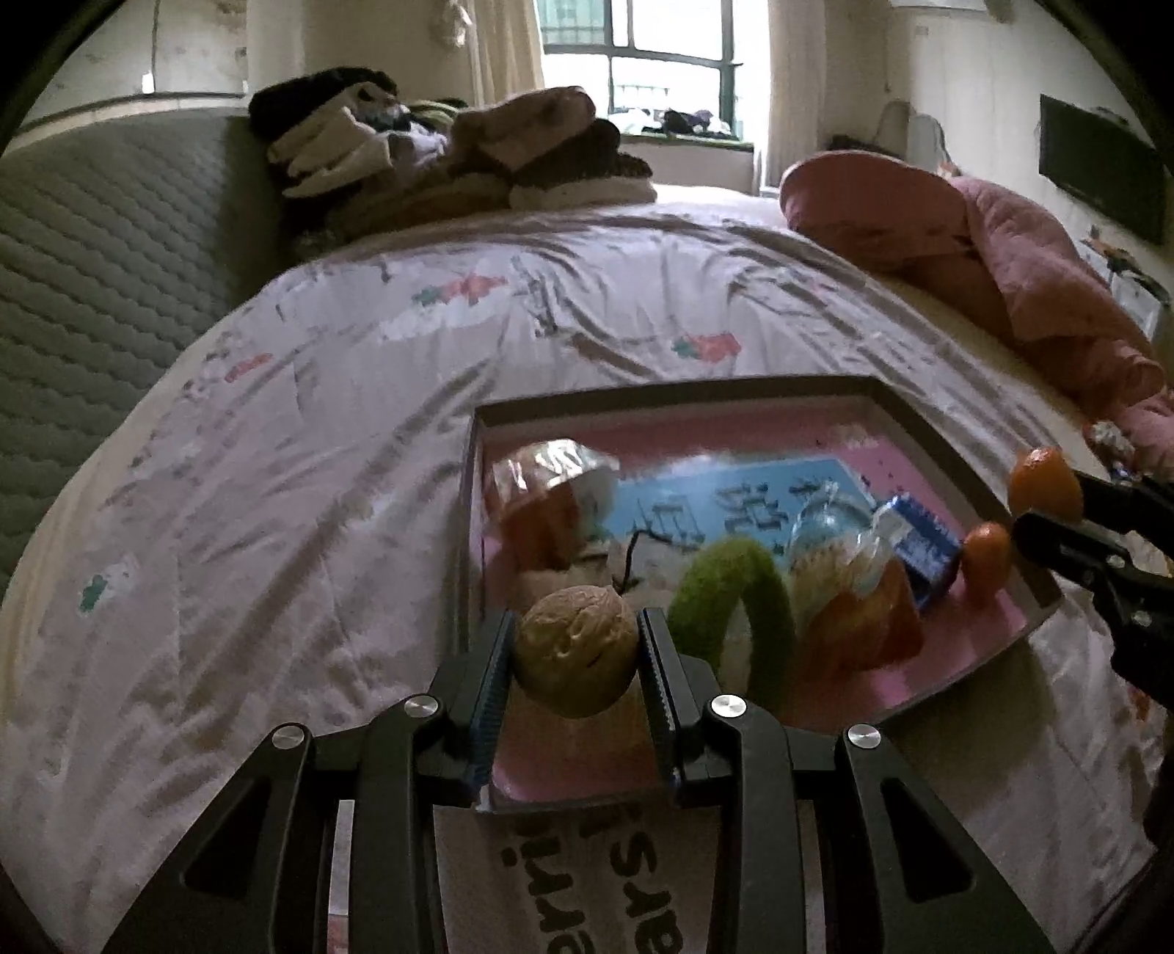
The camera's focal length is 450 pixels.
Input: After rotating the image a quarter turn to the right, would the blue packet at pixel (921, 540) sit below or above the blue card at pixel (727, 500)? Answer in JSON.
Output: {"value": "below"}
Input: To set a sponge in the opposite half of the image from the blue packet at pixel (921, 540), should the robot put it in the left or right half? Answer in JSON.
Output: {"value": "left"}
